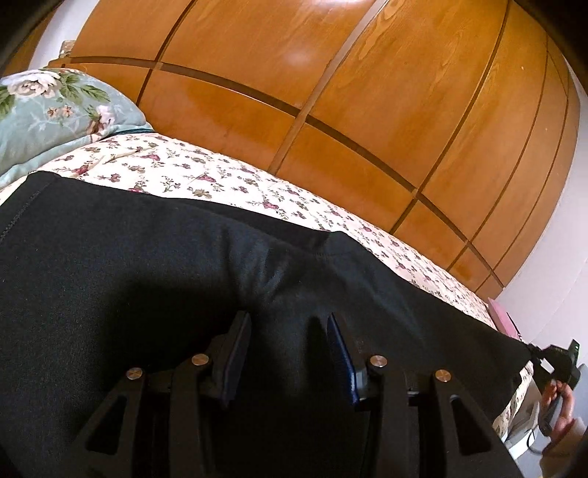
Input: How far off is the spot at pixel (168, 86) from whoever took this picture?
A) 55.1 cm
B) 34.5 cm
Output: B) 34.5 cm
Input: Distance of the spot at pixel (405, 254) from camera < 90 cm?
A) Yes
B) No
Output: A) Yes
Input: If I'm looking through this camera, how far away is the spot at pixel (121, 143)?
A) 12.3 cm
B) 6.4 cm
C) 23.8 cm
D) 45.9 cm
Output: C) 23.8 cm
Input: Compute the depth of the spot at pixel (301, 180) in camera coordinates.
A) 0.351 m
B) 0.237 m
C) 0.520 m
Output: C) 0.520 m
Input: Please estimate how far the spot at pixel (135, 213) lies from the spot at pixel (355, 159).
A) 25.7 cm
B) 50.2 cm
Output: B) 50.2 cm
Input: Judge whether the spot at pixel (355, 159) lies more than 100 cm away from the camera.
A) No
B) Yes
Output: A) No
